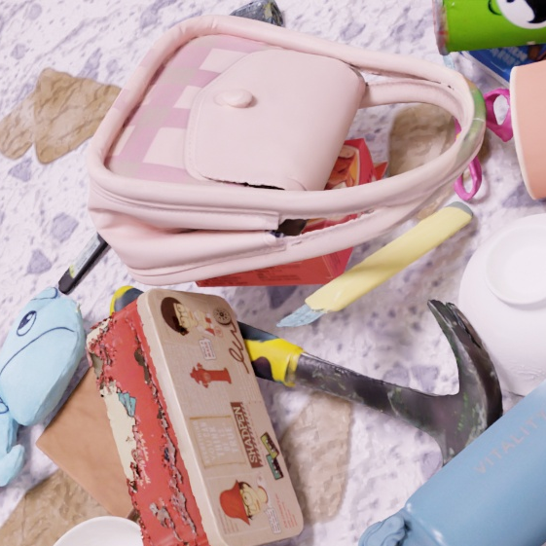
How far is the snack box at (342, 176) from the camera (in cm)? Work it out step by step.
Opposite edges: (204, 286), (362, 138)
Physical size ≈ 15.1 cm
Apparent size = sqrt((362 - 204)^2 + (286 - 138)^2) = 216 px
Focal length ≈ 890 px
Distance from the camera = focal length * physical size / apparent size = 890 * 15.1 / 216 = 62.2 cm
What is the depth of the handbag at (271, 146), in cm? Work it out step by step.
Opposite edges: (87, 169), (481, 96)
Physical size ≈ 25.1 cm
Apparent size = sqrt((481 - 87)^2 + (169 - 96)^2) = 401 px
Distance from the camera = focal length * physical size / apparent size = 890 * 25.1 / 401 = 55.7 cm
